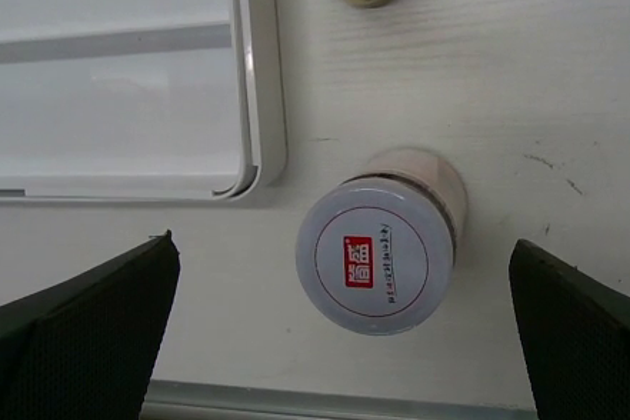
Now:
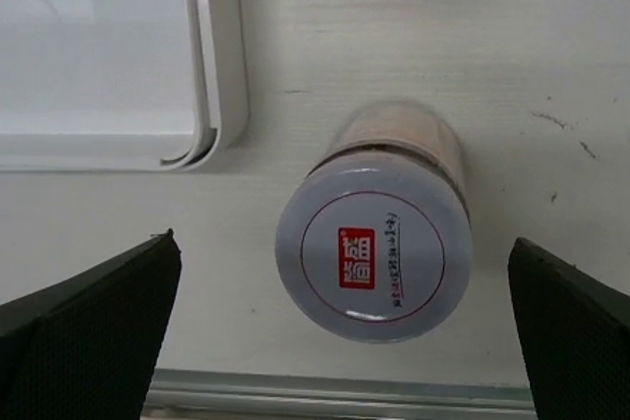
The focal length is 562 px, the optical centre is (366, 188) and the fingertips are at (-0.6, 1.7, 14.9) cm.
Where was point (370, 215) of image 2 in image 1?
[368, 226]
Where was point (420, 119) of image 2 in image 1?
[422, 157]
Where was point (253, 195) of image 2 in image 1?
[289, 225]
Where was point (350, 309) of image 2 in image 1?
[355, 305]
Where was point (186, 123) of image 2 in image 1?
[234, 163]
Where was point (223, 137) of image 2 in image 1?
[263, 174]
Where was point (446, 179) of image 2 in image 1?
[432, 200]
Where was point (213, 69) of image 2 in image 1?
[256, 118]
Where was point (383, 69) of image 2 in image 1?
[396, 120]
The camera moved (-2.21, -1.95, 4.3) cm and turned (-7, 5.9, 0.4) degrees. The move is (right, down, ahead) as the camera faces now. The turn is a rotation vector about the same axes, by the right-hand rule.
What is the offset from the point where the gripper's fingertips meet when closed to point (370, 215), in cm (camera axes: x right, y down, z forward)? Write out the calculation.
In image 1: (368, 226)
Lens distortion: small
Without the rotation = (368, 226) rotated by (7, -5.9, -0.4) degrees = (310, 157)
Parallax in x = 310 - 370 = -60 px
Pixels from centre = 310 - 366 = -56 px
Depth = (focal length * move right - pixels from centre * move ahead) / parallax = (562 * (-2.21) - (-56) * 4.3) / (-60) = (-1242.02 - (-240.8)) / (-60) = -1001.22 / (-60) = 16.7 cm
Right of the camera = (x - centre x) * depth / focal length = (370 - 366) * 16.7 / 562 = 0.1 cm
Down from the camera = (y - centre y) * depth / focal length = (215 - 188) * 16.7 / 562 = 0.8 cm
Offset = (right, down, depth) - fingertips = (0.1, 0.8, 16.7) - (-0.6, 1.7, 14.9) = (0.7, -0.9, 1.8) cm
Is that point where the fingertips would close? no
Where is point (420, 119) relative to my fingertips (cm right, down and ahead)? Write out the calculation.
In image 1: (422, 157)
Lens distortion: small
Without the rotation = (422, 157) rotated by (7, -5.9, -0.4) degrees = (364, 87)
Parallax in x = 364 - 420 = -56 px
Pixels from centre = 364 - 366 = -2 px
Depth = (focal length * move right - pixels from centre * move ahead) / parallax = (562 * (-2.21) - (-2) * 4.3) / (-56) = (-1242.02 - (-8.6)) / (-56) = -1233.42 / (-56) = 22.0 cm
Right of the camera = (x - centre x) * depth / focal length = (420 - 366) * 22.0 / 562 = 2.1 cm
Down from the camera = (y - centre y) * depth / focal length = (119 - 188) * 22.0 / 562 = -2.7 cm
Offset = (right, down, depth) - fingertips = (2.1, -2.7, 22.0) - (-0.6, 1.7, 14.9) = (2.7, -4.4, 7.1) cm
Is that point where the fingertips would close? no
